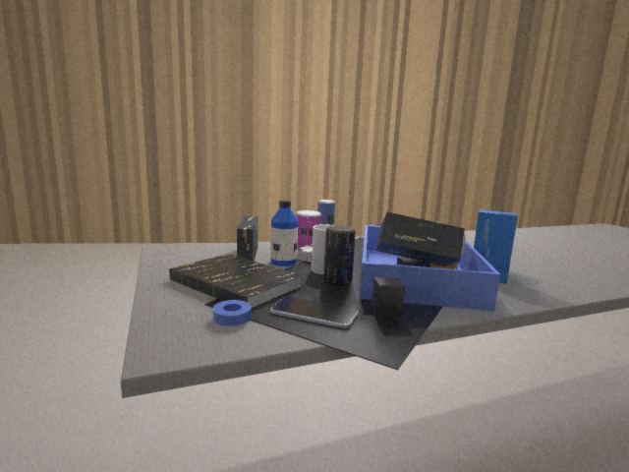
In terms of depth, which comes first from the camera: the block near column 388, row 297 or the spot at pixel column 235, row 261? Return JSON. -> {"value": "block near column 388, row 297"}
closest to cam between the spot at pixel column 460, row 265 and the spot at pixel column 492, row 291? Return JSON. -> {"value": "spot at pixel column 492, row 291"}
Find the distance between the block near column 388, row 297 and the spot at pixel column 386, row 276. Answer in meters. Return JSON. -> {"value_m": 0.081}
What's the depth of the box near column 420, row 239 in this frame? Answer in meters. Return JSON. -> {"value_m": 0.782}
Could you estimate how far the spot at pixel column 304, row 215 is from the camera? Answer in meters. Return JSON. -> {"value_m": 1.076}
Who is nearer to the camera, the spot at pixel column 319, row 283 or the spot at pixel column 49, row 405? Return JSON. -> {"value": "spot at pixel column 319, row 283"}
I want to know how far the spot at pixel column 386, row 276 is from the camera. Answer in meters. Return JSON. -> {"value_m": 0.762}
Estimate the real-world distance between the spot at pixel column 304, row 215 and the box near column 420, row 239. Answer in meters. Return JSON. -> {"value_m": 0.386}
